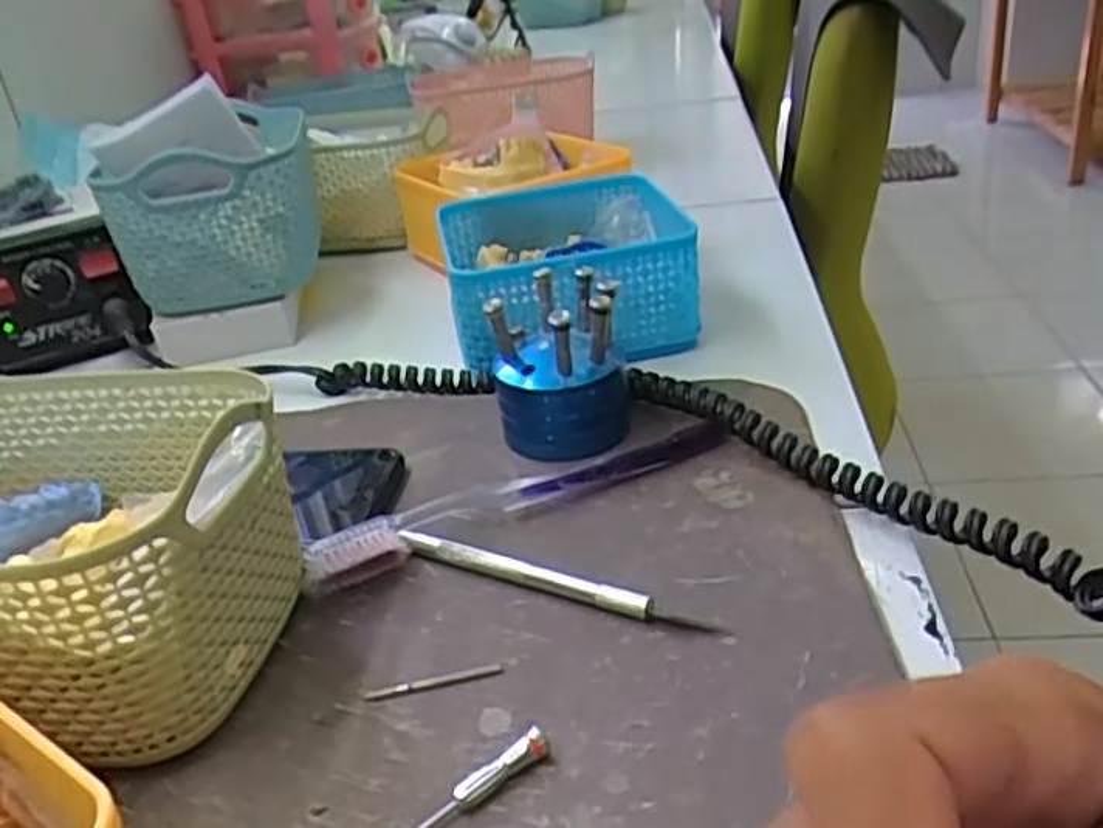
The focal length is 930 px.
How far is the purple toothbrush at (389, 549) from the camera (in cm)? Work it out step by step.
Edges: (302, 574), (714, 423)
Physical span across the line of sight ≈ 17.8 cm
Apparent span = √((714 - 302)² + (574 - 423)²) = 439 px
Distance from the camera = focal length × physical span / apparent span = 930 × 17.8 / 439 = 37.7 cm
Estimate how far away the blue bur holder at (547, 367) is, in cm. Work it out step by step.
Edges: (546, 268), (546, 462)
Physical span across the line of sight ≈ 8.8 cm
Apparent span = 462 - 268 = 194 px
Distance from the camera = focal length × physical span / apparent span = 930 × 8.8 / 194 = 42.2 cm
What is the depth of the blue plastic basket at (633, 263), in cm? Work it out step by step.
Edges: (445, 271), (698, 271)
Physical span across the line of sight ≈ 14.3 cm
Apparent span = 698 - 445 = 253 px
Distance from the camera = focal length × physical span / apparent span = 930 × 14.3 / 253 = 52.6 cm
